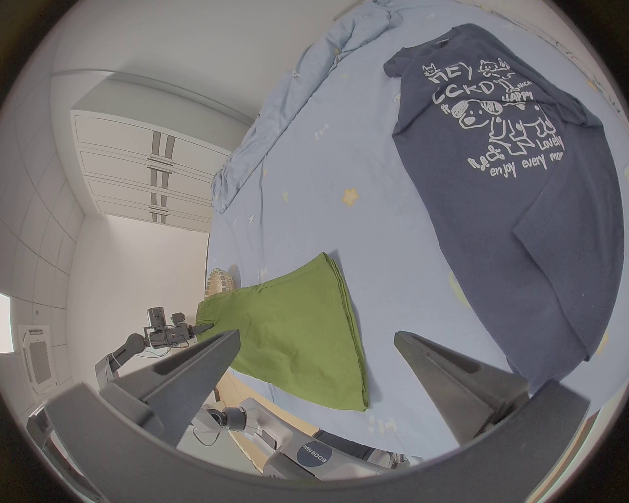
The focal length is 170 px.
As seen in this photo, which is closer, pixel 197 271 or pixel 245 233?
pixel 245 233

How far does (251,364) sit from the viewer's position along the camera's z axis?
37.8 centimetres

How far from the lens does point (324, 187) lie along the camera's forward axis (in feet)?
1.160

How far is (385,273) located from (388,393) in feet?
0.584

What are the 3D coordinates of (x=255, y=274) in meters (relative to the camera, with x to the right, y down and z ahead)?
(-0.188, 0.076, 0.528)

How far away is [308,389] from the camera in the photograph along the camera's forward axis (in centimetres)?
26.8

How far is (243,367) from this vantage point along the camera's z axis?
1.281 ft

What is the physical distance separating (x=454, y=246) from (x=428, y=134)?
0.179m

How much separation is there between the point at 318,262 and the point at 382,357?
193 mm

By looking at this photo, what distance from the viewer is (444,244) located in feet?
0.569

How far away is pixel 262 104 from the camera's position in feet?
4.013

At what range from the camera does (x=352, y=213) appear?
0.292 meters

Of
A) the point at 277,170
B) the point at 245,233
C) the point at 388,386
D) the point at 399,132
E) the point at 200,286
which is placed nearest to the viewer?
the point at 388,386

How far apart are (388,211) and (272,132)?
0.622 meters

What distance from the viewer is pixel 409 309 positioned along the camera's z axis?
19.8 cm

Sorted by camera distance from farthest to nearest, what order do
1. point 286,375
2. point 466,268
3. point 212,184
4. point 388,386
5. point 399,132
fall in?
point 212,184 → point 286,375 → point 399,132 → point 388,386 → point 466,268

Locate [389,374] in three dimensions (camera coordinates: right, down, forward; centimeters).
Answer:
(10.7, 17.3, 19.5)

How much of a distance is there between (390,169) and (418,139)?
0.222ft

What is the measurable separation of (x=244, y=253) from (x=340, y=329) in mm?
494

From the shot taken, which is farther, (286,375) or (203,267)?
(203,267)

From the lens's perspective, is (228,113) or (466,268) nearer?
(466,268)

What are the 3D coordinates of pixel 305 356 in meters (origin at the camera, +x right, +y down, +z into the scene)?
(-0.017, 0.208, 0.303)

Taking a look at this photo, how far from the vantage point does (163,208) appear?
5.131ft
